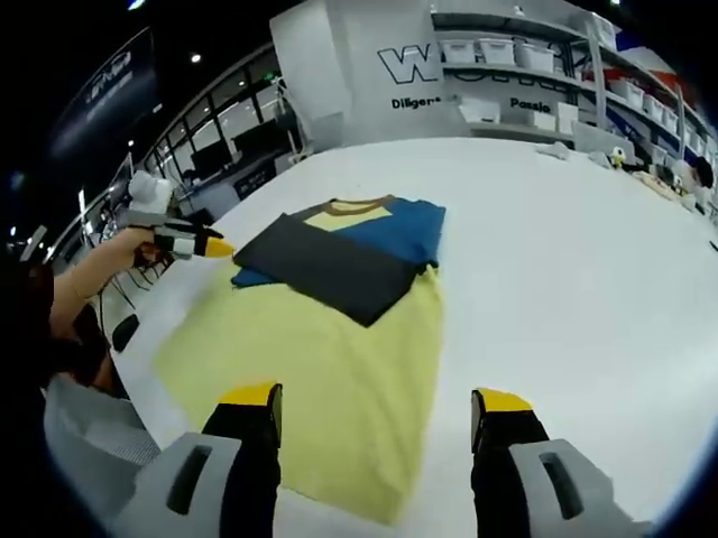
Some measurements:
Operator: depth from camera for the garment at (337, 253)
In meters, please. Roughly is fine. Number only.
Robot: 0.31
Operator: Let me check the distance from the pale yellow template sheet at (325, 370) to the garment at (337, 253). In meters, please. Roughly is fine. Number only.
Robot: 0.16
Operator: Estimate how far from the lens the pale yellow template sheet at (325, 370) is. In meters, please. Roughly is fine. Number only.
Robot: 0.19
Operator: Measure how far the spot at (480, 232) and the spot at (255, 332) are from each other. In meters, please. Roughly is fine. Number only.
Robot: 0.31
Operator: If you measured from the camera, would the spot at (193, 150) or the spot at (488, 244) be closer?
Robot: spot at (488, 244)
